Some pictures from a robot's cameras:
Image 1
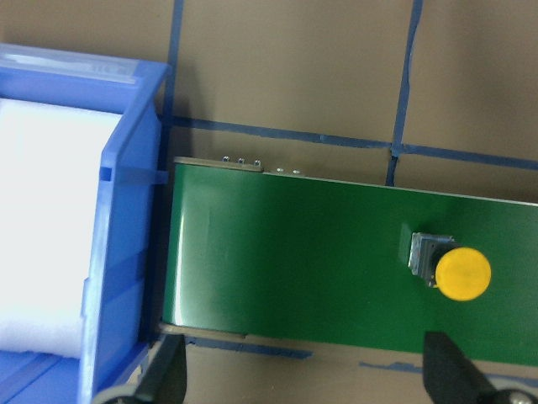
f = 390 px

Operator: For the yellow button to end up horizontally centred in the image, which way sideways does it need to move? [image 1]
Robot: left
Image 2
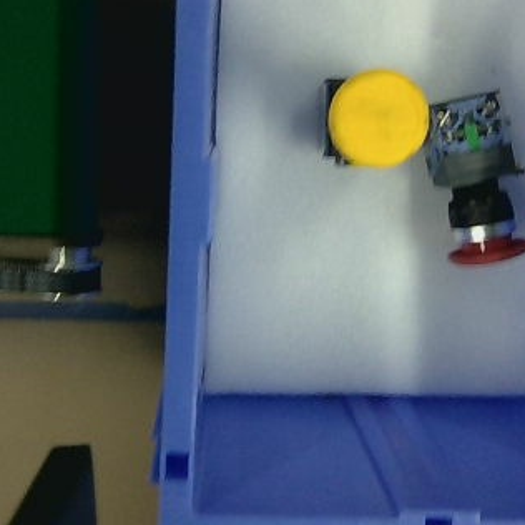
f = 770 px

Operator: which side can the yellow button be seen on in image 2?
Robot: right
